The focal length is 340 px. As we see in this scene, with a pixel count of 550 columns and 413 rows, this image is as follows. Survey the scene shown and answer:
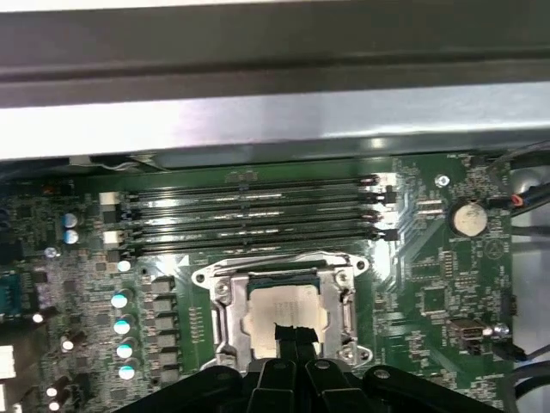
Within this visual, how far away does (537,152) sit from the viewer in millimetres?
222

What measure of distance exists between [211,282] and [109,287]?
0.197 ft

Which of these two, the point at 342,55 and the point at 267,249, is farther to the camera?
the point at 267,249

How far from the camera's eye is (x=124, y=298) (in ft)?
0.62

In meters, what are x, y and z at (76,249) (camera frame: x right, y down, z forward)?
(-0.113, 0.022, 0.195)

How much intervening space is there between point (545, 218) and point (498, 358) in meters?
0.10

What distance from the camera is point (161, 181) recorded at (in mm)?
194

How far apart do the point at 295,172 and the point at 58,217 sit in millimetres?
139

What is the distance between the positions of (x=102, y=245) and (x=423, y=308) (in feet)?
0.64

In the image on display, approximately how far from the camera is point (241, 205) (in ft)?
0.65

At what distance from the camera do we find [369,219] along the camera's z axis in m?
0.20

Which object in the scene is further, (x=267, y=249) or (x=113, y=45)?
(x=267, y=249)

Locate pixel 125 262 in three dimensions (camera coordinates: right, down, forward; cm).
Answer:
(-8.3, 2.9, 18.9)

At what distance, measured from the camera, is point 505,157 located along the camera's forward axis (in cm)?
19.5

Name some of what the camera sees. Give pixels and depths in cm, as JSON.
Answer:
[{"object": "motherboard socket", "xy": [222, 320], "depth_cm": 19.7}, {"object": "case wall", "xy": [276, 111], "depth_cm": 4.8}, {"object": "coin battery", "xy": [468, 217], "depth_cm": 20.1}, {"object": "cpu", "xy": [273, 308], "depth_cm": 19.5}]

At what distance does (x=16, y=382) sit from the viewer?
0.18 meters

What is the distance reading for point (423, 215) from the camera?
20.5 cm
